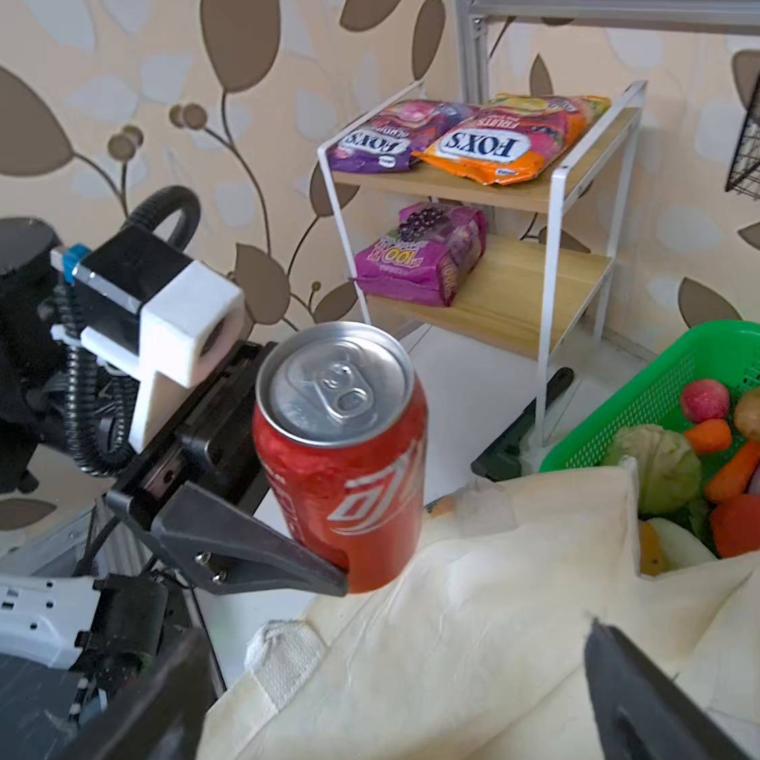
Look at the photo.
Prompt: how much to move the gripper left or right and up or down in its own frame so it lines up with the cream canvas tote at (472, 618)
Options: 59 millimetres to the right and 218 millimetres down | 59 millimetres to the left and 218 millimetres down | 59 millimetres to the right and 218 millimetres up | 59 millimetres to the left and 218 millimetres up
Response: 59 millimetres to the right and 218 millimetres down

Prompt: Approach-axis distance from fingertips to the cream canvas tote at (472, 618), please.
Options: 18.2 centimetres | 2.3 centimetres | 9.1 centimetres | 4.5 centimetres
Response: 18.2 centimetres

